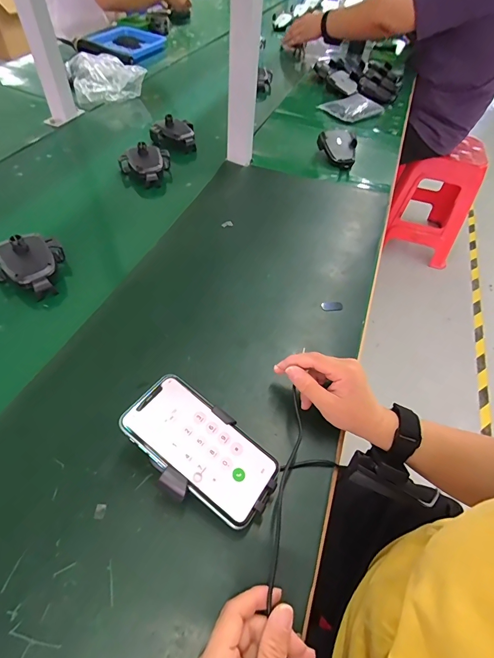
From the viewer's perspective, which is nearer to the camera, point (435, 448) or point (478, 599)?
point (478, 599)

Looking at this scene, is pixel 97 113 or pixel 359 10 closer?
pixel 97 113

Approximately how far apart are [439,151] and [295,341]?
4.011ft

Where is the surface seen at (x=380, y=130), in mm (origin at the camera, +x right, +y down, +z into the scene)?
(317, -471, 843)

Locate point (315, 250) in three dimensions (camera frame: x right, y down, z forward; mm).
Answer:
(113, -129, 582)

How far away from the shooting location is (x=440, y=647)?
0.660 feet

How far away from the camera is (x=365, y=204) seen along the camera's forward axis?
2.199 feet

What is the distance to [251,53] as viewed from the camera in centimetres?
58.1

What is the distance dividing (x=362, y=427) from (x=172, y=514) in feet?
0.68

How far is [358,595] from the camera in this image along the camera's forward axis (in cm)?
37.1

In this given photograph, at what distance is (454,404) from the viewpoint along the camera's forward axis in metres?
1.24

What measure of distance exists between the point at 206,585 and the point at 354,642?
15.6 cm

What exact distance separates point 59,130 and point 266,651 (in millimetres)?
935

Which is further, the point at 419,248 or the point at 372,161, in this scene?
the point at 419,248

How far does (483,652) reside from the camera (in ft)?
0.61

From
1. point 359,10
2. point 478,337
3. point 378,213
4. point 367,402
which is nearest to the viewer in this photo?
point 367,402

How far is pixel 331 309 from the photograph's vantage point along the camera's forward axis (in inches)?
19.63

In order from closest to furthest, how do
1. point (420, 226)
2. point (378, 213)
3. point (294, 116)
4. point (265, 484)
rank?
point (265, 484)
point (378, 213)
point (294, 116)
point (420, 226)

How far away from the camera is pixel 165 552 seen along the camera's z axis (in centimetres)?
31.4

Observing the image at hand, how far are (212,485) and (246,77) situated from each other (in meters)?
0.64

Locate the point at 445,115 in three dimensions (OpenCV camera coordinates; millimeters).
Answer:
(660, -708, 1172)

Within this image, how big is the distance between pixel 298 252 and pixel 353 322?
161mm

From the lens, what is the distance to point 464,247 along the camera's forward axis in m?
1.66
